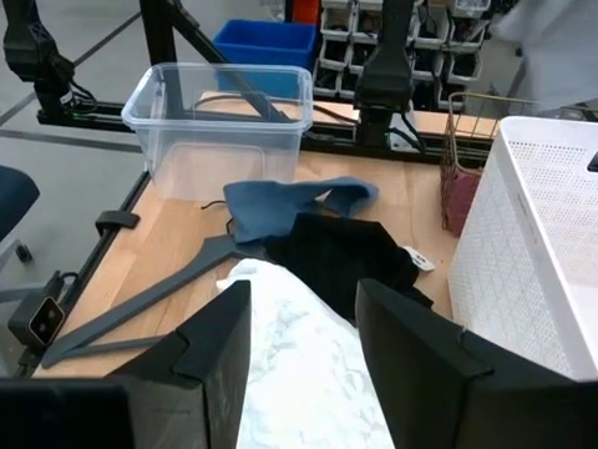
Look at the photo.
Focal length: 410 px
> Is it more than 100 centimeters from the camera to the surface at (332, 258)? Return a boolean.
False
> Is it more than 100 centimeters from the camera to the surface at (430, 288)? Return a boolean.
False
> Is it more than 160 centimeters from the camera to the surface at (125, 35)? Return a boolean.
True
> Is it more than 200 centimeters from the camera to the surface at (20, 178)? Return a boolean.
False
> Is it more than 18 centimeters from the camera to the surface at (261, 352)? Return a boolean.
True
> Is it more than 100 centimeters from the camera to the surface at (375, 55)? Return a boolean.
False
